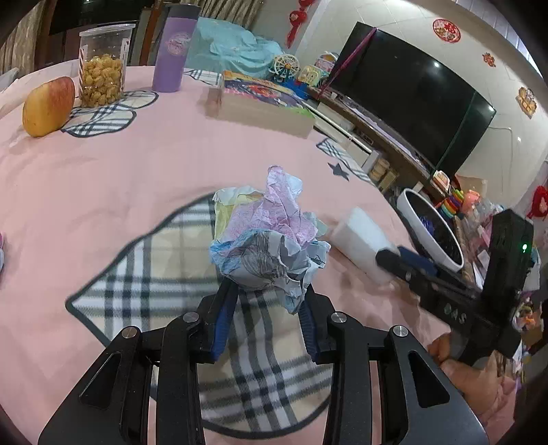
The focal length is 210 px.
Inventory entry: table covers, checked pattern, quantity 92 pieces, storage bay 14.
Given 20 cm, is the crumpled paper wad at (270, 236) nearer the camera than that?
yes
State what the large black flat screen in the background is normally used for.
It is normally used for watching shows, films or other video.
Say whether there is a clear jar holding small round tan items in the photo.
Yes, there is.
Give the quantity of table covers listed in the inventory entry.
92 pieces
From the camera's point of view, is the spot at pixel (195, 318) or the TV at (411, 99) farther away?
TV at (411, 99)
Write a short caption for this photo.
A black gripper holds a crumpled, translucent wad above a pink surface with a black-and-white checked pattern.
